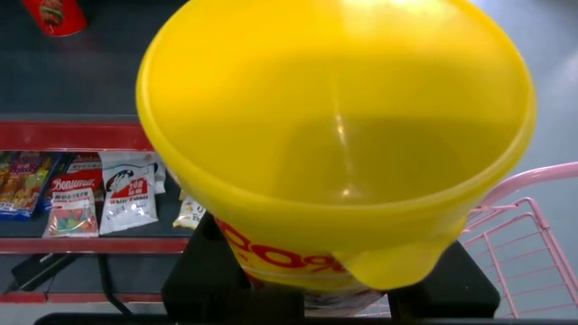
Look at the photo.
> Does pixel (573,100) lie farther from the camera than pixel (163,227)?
yep
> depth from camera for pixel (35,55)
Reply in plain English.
Looking through the camera, pixel (35,55) is about 0.44 m away.
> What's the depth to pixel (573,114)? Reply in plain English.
The distance between the lens and pixel (573,114) is 1.67 m.
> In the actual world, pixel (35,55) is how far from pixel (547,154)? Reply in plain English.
Straight-line distance, pixel (35,55) to pixel (547,154): 2.06 m.
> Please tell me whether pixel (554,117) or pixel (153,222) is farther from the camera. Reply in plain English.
Between pixel (554,117) and pixel (153,222), the one lying at greater depth is pixel (554,117).
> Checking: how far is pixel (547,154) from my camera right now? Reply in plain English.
The distance from the camera to pixel (547,154) is 1.54 m.
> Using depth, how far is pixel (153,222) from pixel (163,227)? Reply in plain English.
Pixel (153,222) and pixel (163,227) sit about 0.03 m from each other.
